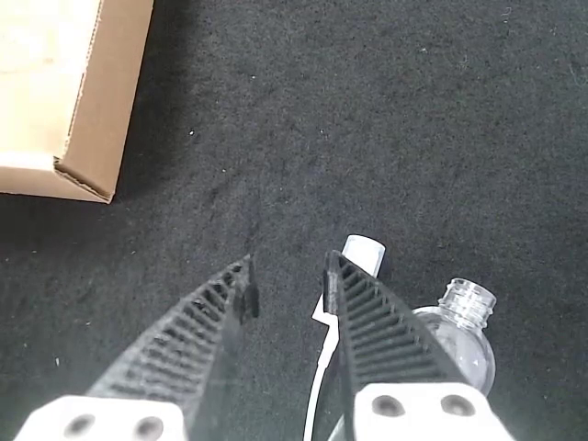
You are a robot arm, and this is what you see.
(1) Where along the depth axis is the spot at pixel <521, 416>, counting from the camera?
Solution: ~18.2 centimetres
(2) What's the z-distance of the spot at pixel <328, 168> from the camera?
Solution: ~21.5 centimetres
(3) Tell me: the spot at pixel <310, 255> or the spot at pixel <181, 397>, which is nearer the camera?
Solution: The spot at pixel <181, 397>
